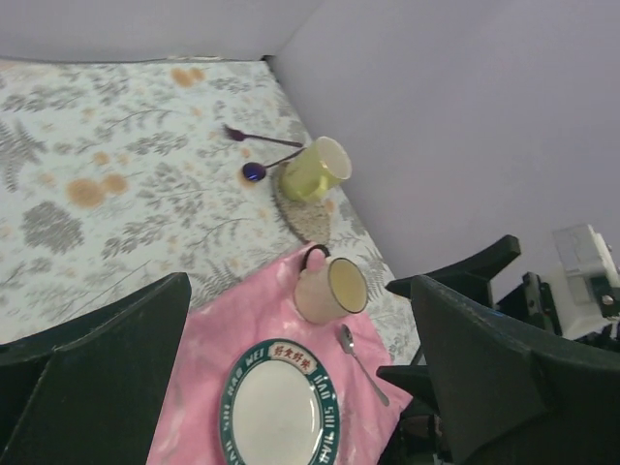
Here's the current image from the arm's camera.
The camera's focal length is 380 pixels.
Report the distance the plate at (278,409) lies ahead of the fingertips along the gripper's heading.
~64 mm
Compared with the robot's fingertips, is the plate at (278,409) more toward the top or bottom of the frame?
bottom
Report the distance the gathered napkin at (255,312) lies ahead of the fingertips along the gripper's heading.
~177 mm
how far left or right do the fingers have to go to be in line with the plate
31 mm to the left
